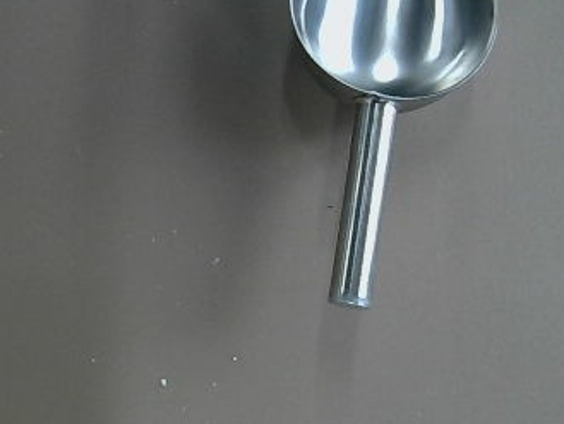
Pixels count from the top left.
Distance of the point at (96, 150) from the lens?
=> Looks like 397 millimetres.
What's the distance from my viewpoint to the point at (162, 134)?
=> The depth is 401 millimetres.
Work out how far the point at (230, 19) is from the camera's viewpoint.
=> Estimated at 409 millimetres.
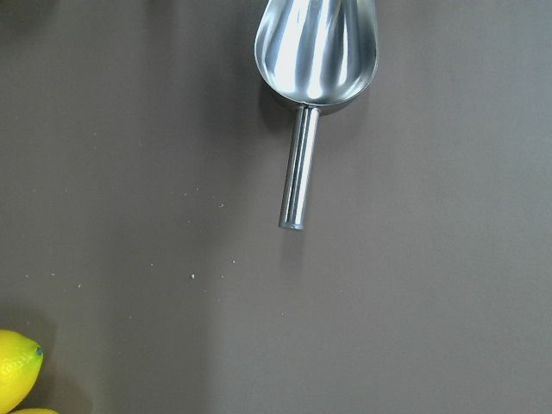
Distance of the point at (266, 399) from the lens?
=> Looks like 345 millimetres.
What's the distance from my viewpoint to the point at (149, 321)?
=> The depth is 345 millimetres.
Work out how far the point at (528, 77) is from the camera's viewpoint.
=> Estimated at 360 millimetres.
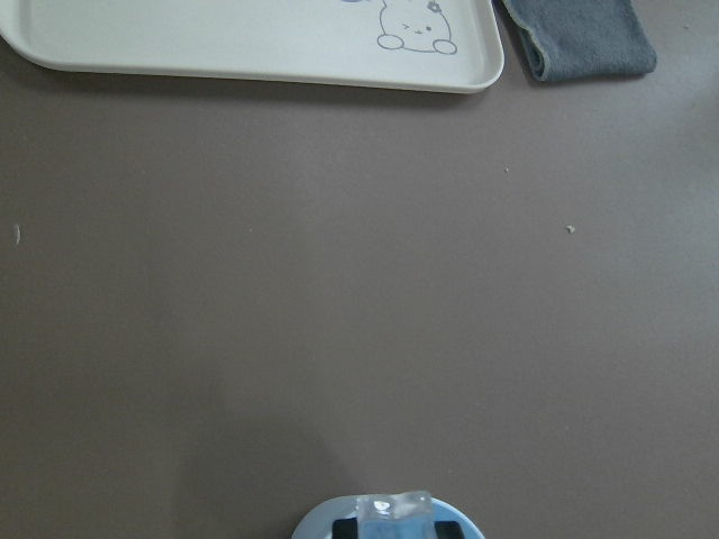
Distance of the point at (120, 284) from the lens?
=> Looks like 258 millimetres.
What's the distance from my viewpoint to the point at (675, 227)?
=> The depth is 385 millimetres.
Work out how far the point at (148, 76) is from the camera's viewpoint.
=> Estimated at 293 millimetres.
